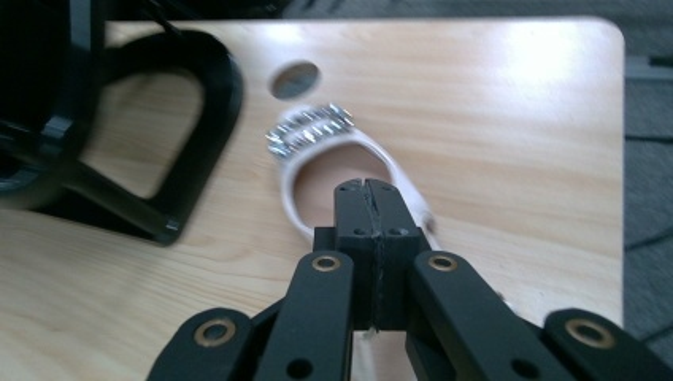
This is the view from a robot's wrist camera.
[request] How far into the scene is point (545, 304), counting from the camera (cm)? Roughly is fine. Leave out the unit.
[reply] 18
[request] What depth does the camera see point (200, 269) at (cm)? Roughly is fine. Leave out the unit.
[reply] 24
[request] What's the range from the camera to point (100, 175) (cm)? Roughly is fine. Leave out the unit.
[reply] 21
